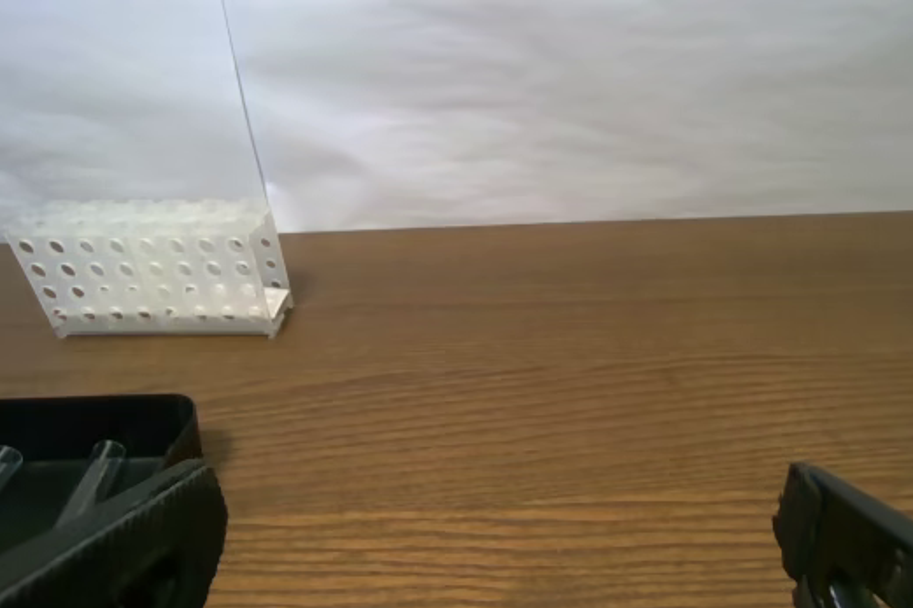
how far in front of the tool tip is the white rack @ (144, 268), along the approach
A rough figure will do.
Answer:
29 centimeters.
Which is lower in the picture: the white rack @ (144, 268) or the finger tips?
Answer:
The finger tips.
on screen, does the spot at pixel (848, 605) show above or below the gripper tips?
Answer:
Below.
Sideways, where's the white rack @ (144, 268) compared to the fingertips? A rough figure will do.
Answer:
Left by 29 centimeters.
